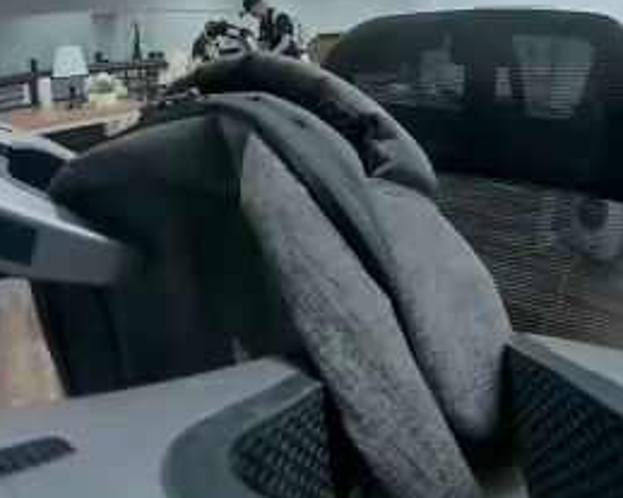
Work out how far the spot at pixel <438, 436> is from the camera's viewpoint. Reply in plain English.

Estimated at 9.3 cm.

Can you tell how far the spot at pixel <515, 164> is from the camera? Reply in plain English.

Close to 30.3 cm.

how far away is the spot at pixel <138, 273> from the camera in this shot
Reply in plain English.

About 17.3 cm.

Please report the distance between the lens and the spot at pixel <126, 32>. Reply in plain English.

The camera is 519.2 cm from the spot at pixel <126, 32>.

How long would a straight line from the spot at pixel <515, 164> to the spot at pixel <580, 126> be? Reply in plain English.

Roughly 7.7 cm in a straight line.

